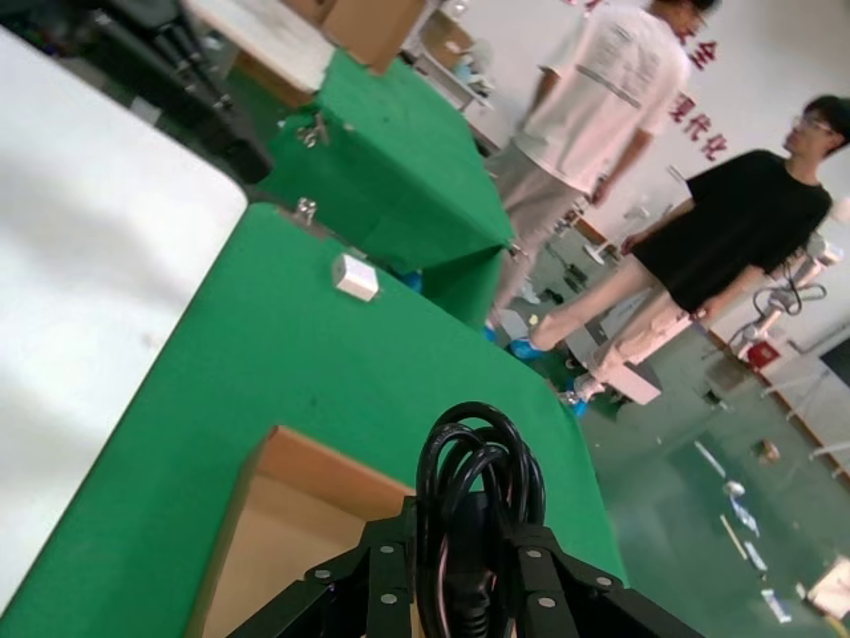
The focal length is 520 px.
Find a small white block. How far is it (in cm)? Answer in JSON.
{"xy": [355, 278], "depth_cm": 65.9}
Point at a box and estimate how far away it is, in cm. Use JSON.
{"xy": [444, 39], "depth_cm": 383.9}
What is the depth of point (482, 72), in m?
4.220
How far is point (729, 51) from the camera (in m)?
5.156
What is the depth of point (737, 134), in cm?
551.6
